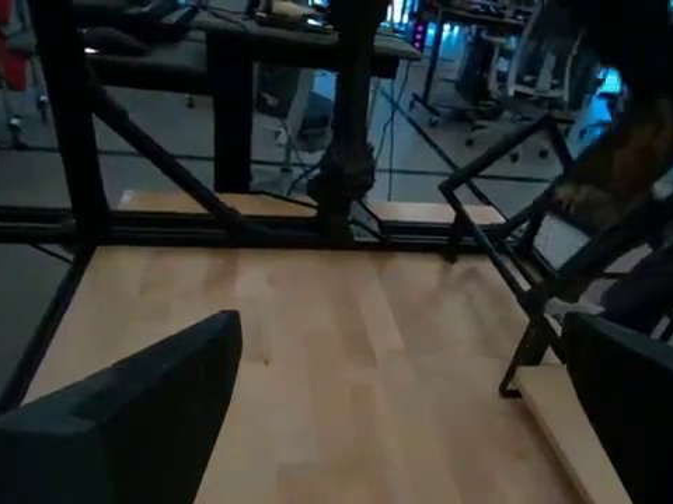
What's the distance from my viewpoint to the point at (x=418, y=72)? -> 195.5 inches.
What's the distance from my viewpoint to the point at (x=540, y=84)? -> 149.3 inches.
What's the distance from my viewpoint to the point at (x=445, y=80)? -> 192.7 inches.
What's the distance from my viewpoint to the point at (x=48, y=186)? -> 98.1 inches.
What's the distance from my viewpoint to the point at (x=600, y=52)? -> 15.7 inches.
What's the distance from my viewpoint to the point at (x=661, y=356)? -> 3.1 inches.
